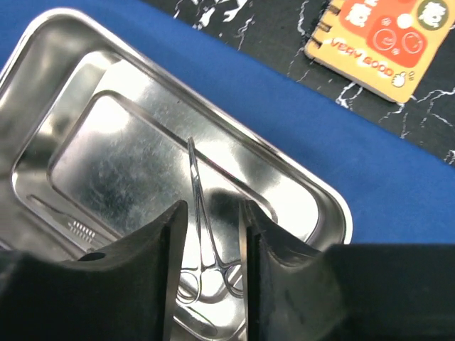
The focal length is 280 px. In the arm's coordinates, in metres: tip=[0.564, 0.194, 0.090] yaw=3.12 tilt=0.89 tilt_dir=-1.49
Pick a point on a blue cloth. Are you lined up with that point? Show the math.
Blue cloth: at (397, 188)
Where the gripper would land if it went straight down: (225, 195)
Error right in the image ≈ 0.122 m
Error up in the image ≈ 0.007 m
Image right, in the arm's axes = (cos(yaw), sin(yaw)) = (cos(3.12), sin(3.12)) = (-1.000, 0.022)
Image up, in the arm's axes = (-sin(yaw), cos(yaw)) = (-0.022, -1.000)
Move = error right × image right + error up × image up = 0.122 × (-1.000, 0.022) + 0.007 × (-0.022, -1.000) = (-0.122, -0.004) m
Goal = tip + move = (0.564, 0.194) + (-0.122, -0.004) = (0.442, 0.190) m
Length of the move = √((-0.122)² + (-0.004)²) = 0.122 m
Lined up (within 0.02 m)? 0.122 ≥ 0.02, so no
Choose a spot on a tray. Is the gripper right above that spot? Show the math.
Tray: at (94, 155)
Where the gripper would land if it went straight down: (225, 195)
Error right in the image ≈ -0.105 m
Error up in the image ≈ 0.031 m
Image right, in the arm's axes = (cos(yaw), sin(yaw)) = (cos(3.12), sin(3.12)) = (-1.000, 0.022)
Image up, in the arm's axes = (-sin(yaw), cos(yaw)) = (-0.022, -1.000)
Move = error right × image right + error up × image up = -0.105 × (-1.000, 0.022) + 0.031 × (-0.022, -1.000) = (0.104, -0.033) m
Goal = tip + move = (0.564, 0.194) + (0.104, -0.033) = (0.668, 0.161) m
Length of the move = √(0.104² + (-0.033)²) = 0.109 m
Lined up (within 0.02 m)? 0.109 ≥ 0.02, so no
